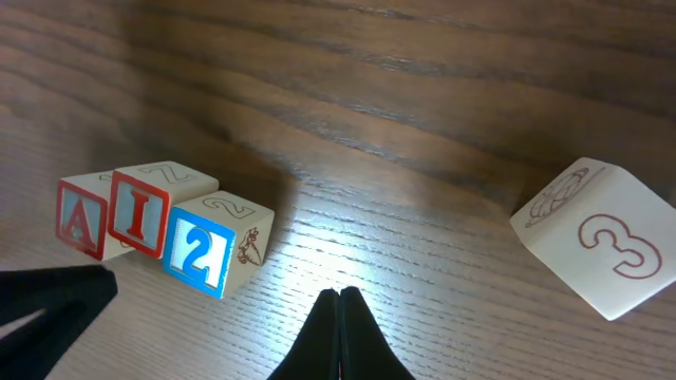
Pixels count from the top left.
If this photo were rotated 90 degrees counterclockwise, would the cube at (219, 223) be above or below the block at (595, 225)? Below
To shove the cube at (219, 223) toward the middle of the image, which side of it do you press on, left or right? Left
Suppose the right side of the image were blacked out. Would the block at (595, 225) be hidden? Yes
